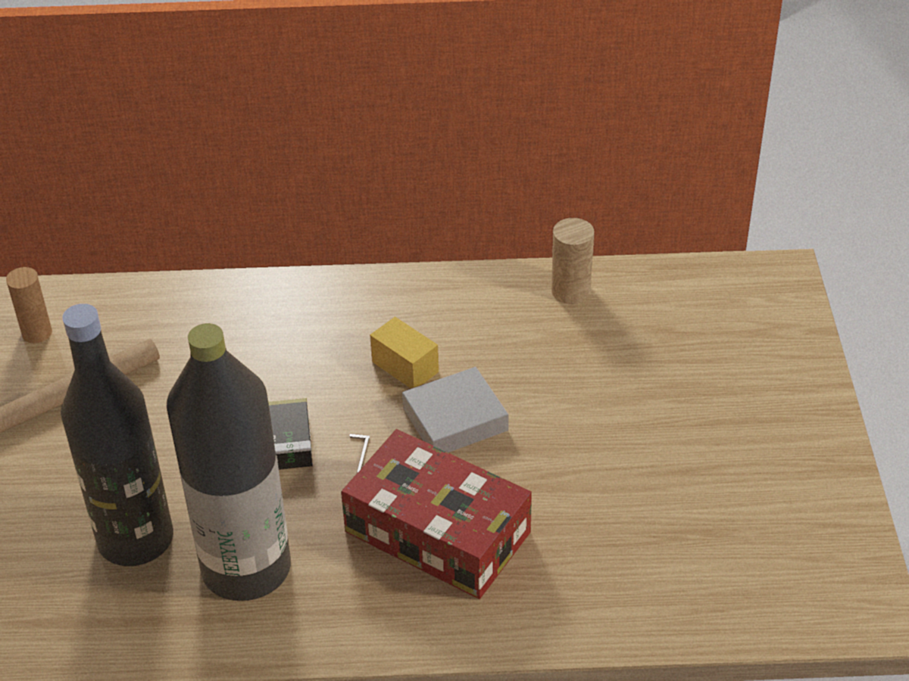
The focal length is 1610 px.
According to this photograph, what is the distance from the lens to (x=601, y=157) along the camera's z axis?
2209 millimetres

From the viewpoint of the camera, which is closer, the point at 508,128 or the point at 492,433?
the point at 492,433

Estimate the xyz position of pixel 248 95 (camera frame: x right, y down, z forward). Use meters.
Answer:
(-0.271, -0.323, 2.118)

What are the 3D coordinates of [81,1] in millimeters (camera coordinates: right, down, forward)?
(-882, -801, 3798)

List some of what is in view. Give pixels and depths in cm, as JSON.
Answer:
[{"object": "bottle", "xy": [229, 470], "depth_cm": 139.9}, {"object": "cylinder", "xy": [29, 305], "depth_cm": 174.8}]

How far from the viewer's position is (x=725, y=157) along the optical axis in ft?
7.269

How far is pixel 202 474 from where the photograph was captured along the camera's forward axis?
4.611ft

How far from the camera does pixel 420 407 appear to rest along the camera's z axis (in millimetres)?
1671

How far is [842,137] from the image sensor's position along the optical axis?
337.5 centimetres

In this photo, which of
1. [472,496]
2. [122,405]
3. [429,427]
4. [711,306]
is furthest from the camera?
[711,306]

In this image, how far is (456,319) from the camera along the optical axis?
1.802 metres

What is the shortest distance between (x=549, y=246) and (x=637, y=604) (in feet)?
2.917

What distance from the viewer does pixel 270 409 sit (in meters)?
1.668

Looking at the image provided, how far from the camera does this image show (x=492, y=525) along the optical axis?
1.510 metres

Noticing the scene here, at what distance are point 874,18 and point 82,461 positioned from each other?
271.7cm

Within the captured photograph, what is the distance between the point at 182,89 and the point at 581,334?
67.6cm

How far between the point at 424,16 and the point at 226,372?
2.711 feet

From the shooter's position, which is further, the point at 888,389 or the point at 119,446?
the point at 888,389
